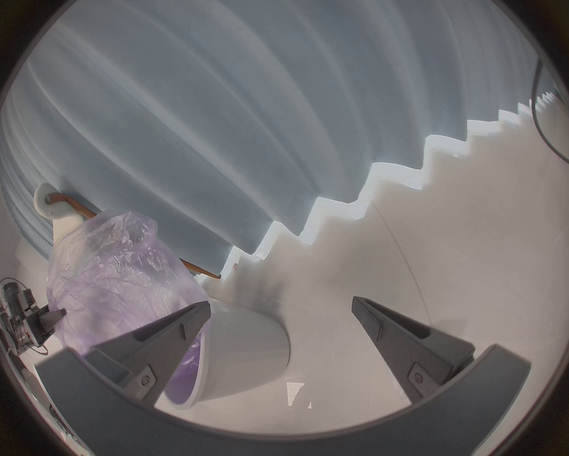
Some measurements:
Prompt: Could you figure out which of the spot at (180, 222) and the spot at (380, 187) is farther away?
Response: The spot at (180, 222)

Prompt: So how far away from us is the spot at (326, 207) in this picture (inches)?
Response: ~17.7 inches

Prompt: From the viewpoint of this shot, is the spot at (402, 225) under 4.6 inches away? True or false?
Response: False

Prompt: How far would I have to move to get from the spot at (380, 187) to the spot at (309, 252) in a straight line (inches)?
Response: ~10.3 inches

